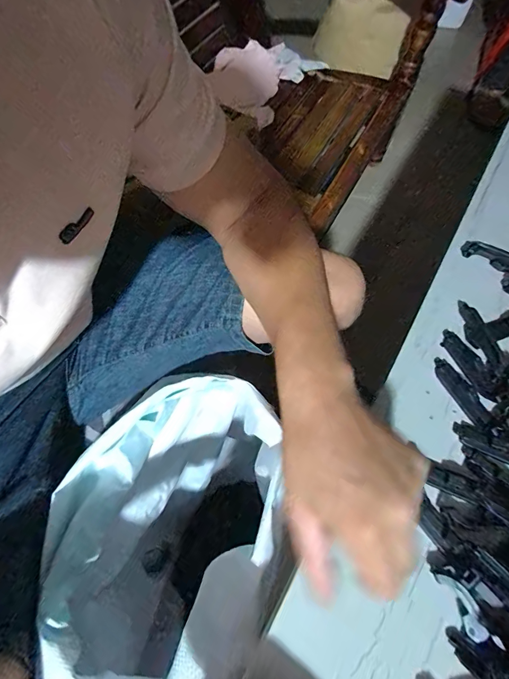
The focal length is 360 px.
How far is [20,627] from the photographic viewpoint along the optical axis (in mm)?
339

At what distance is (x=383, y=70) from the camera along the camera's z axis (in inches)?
39.32

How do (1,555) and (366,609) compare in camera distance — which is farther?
(1,555)

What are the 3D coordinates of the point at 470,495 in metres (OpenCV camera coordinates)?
(0.175, 0.125, 0.306)

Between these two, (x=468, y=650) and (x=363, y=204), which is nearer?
(x=468, y=650)

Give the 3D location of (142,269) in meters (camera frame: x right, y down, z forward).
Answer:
(-0.138, -0.087, 0.438)

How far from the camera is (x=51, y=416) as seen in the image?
1.403 ft

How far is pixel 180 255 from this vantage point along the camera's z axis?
0.431 m

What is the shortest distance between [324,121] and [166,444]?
2.817 feet

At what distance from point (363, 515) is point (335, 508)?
0.056ft

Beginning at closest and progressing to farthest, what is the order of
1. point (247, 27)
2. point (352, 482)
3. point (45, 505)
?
point (352, 482) → point (45, 505) → point (247, 27)

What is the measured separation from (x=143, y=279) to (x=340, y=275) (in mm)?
233

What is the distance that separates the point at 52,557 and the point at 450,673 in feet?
1.193

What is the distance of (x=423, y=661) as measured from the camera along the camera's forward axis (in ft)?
0.895

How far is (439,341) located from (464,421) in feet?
0.257

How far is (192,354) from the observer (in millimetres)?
446

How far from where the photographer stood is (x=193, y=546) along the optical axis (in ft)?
2.203

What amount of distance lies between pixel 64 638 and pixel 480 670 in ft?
1.141

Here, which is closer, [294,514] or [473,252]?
[294,514]

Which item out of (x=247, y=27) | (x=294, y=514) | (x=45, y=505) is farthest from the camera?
(x=247, y=27)

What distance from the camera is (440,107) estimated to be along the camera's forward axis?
1415 mm

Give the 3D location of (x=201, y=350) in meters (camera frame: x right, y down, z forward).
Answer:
(-0.066, 0.012, 0.448)

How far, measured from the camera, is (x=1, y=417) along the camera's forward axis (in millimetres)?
390
